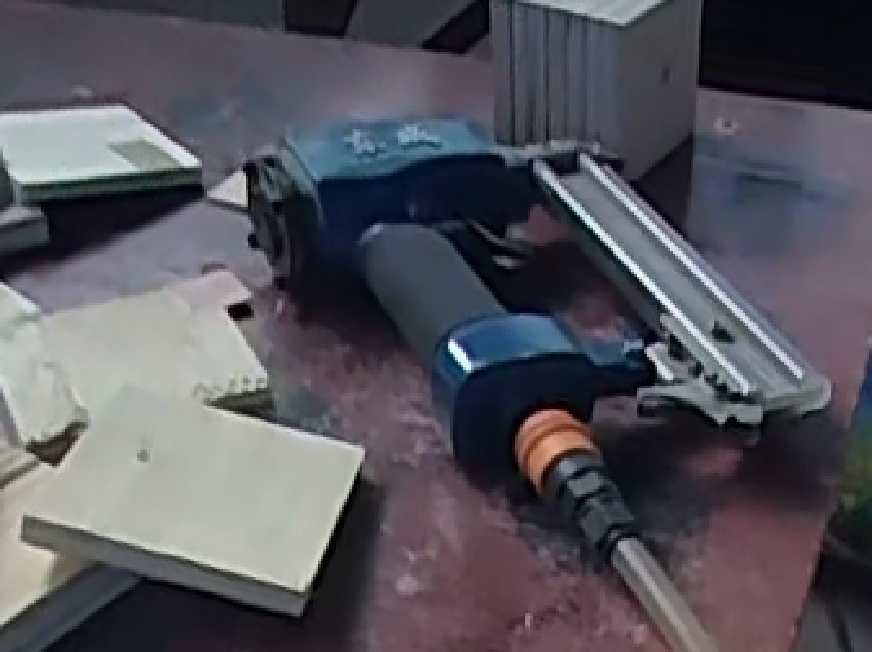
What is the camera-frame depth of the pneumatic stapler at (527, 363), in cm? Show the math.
Opposite edges: (249, 157), (629, 536)
Real size parallel to the image plane ≈ 22.2 cm
Apparent size = √((629 - 249)² + (536 - 157)²) = 537 px
Focal length ≈ 1510 px
Distance = focal length × real size / apparent size = 1510 × 22.2 / 537 = 62.4 cm
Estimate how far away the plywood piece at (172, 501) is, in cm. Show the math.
Opposite edges: (62, 460), (334, 537)
Real size parallel to the image plane ≈ 9.6 cm
Apparent size = √((334 - 62)² + (537 - 460)²) = 283 px
Distance = focal length × real size / apparent size = 1510 × 9.6 / 283 = 51.2 cm
